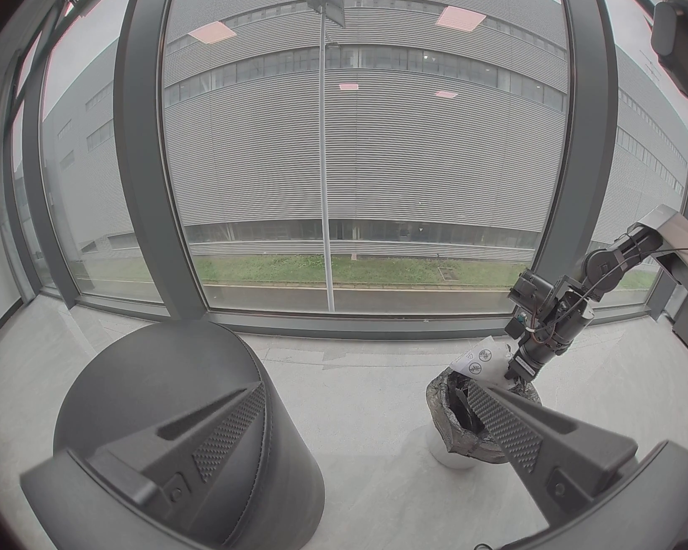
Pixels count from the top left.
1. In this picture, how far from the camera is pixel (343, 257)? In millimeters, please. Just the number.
756
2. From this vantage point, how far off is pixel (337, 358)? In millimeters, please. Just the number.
746
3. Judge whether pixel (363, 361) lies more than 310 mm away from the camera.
yes
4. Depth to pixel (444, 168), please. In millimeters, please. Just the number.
579
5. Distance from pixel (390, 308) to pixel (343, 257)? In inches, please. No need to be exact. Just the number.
11
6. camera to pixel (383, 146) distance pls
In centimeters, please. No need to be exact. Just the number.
57
